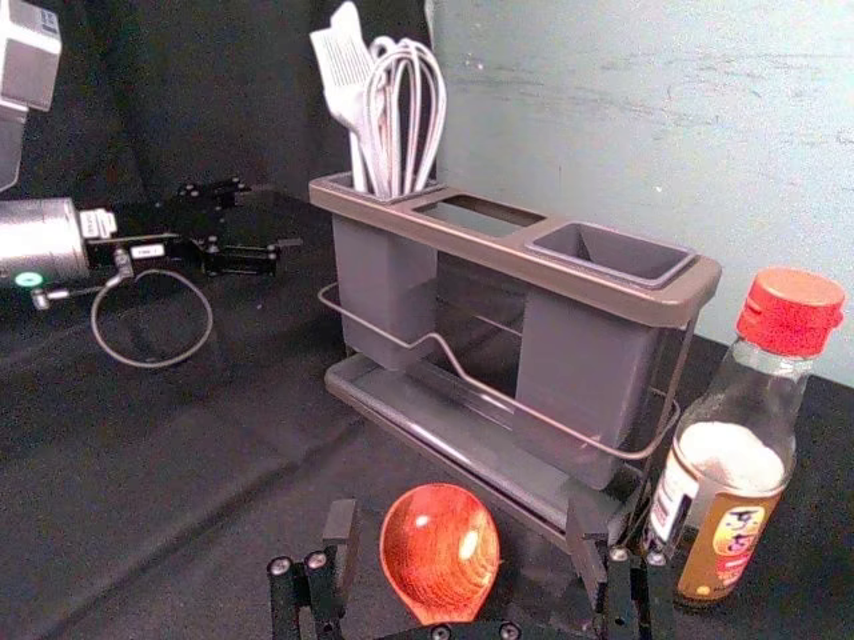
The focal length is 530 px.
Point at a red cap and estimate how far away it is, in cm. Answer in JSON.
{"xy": [793, 307], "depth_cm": 18.4}
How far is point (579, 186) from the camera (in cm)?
82.6
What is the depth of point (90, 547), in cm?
29.7
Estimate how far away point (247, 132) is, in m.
0.840
